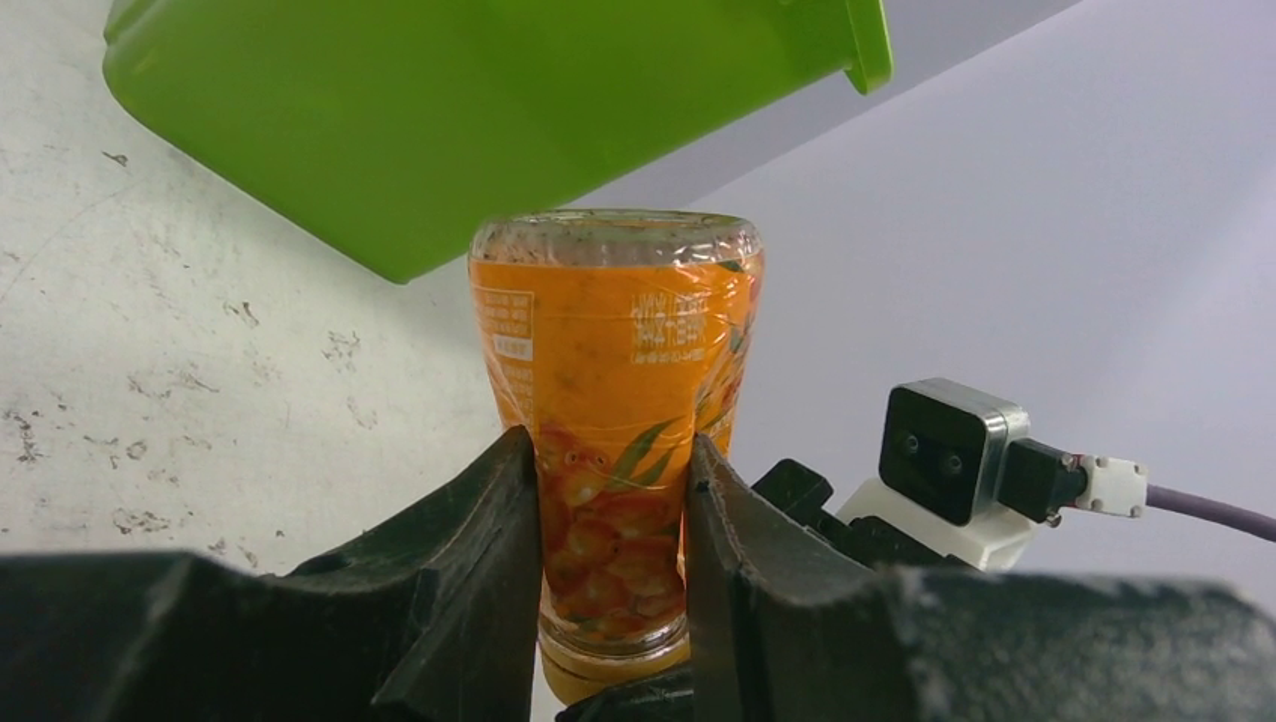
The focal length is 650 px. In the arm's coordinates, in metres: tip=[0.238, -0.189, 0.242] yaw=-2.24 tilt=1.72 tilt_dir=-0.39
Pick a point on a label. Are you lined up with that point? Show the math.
Label: at (613, 342)
Going straight down, the gripper lands at: (5, 709)
Gap right in the picture ≈ -0.032 m, ignoring height (the point only appears right of the landing spot because of the viewpoint)
Gap up in the picture ≈ -0.018 m, ignoring height (the point only appears above the landing spot because of the viewpoint)
Picture right, in the arm's axes = (cos(yaw), sin(yaw)) = (cos(-2.24), sin(-2.24)) = (-0.620, -0.784)
Picture up, in the arm's axes = (-sin(yaw), cos(yaw)) = (0.784, -0.620)
Move = gap right · picture right + gap up · picture up = -0.032 · (-0.620, -0.784) + (-0.018) · (0.784, -0.620) = (0.006, 0.036) m
Goal = tip + move = (0.238, -0.189) + (0.006, 0.036) = (0.244, -0.153) m
Distance to move = √(0.006² + 0.036²) = 0.036 m
Lined up (within 0.02 m)? 0.036 ≥ 0.02, so no
